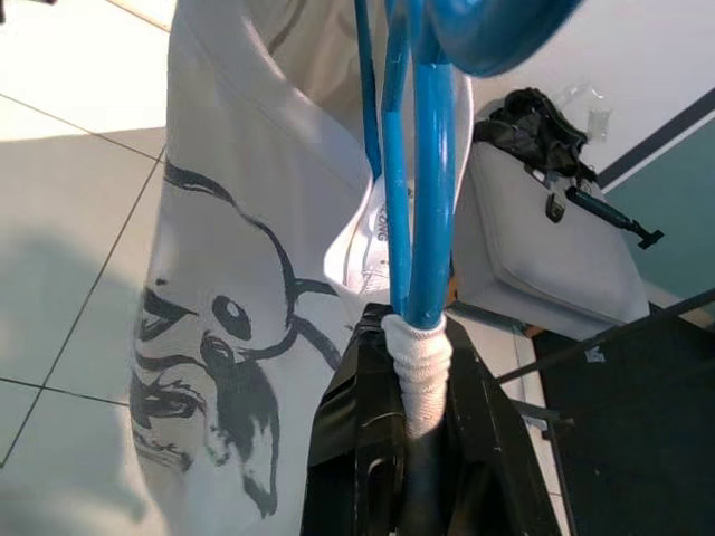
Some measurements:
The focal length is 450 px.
The z-distance from the camera to point x=89, y=139 is 905 millimetres.
Relative to the camera, point x=463, y=516 sits at a depth of 63 millimetres.
From the look of it, point x=129, y=510 is 647 millimetres from the camera.
The camera sees point x=0, y=409 at a depth of 638 millimetres.
Of point x=365, y=439 and point x=482, y=288, the camera is farther from point x=482, y=288.
